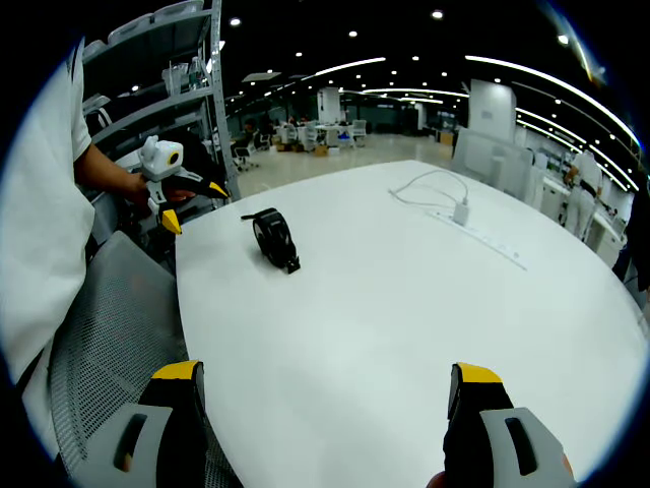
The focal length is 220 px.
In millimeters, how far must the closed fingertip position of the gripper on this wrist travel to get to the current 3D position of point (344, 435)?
110

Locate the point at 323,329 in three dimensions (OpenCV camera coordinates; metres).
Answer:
(-0.006, 0.088, 0.253)

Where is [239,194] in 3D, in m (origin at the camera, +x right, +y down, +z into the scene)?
(-0.501, -0.357, 1.099)

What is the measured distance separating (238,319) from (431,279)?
29.2 centimetres

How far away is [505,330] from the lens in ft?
0.710

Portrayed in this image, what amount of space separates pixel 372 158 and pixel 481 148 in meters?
3.022

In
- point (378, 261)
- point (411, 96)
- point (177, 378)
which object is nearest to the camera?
point (177, 378)

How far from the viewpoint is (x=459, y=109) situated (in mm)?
3550

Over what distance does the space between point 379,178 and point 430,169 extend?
1.000 feet

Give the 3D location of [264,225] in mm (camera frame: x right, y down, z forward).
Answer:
(-104, -54, 339)

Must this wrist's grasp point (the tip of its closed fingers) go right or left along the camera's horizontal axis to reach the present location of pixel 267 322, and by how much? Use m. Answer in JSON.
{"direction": "left", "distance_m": 0.083}

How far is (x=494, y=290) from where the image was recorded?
0.277 metres

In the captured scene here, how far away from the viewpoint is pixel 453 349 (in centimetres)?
21.4

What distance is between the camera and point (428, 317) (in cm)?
25.5

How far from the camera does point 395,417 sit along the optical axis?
16.2 cm

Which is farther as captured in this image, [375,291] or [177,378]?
[375,291]

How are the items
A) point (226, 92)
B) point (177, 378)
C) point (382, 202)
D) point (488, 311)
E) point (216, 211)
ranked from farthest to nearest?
point (226, 92)
point (216, 211)
point (382, 202)
point (488, 311)
point (177, 378)

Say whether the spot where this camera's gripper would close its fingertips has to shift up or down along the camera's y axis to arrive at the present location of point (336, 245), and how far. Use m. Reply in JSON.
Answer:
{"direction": "up", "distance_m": 0.084}

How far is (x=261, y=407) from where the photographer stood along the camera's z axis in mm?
175

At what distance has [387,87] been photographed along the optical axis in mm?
4396

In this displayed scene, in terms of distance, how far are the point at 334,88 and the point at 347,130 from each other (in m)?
1.694

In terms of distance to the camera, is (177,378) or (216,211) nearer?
(177,378)

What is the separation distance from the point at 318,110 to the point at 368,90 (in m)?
1.512

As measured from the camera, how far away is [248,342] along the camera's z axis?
9.43 inches

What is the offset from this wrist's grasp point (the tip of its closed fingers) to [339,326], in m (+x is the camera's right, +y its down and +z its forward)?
(0.010, 0.023, 0.130)

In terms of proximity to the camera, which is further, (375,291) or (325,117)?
(325,117)

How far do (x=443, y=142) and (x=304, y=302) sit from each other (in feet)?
19.425
